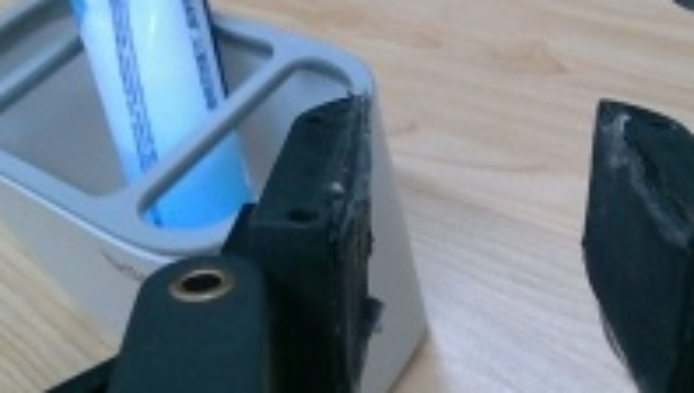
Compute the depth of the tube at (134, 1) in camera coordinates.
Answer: 22.2cm
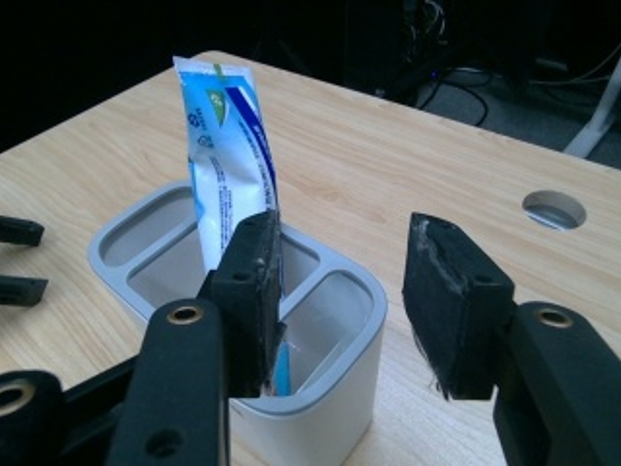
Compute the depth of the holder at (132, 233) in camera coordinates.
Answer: 23.3cm
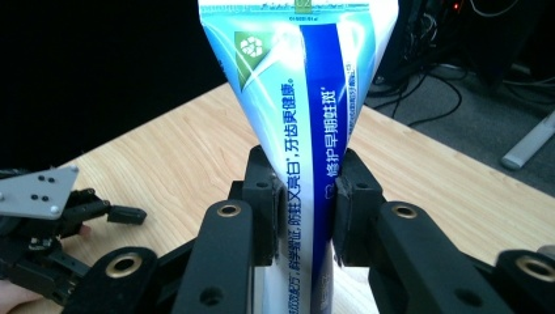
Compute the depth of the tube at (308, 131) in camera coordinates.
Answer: 8.1cm
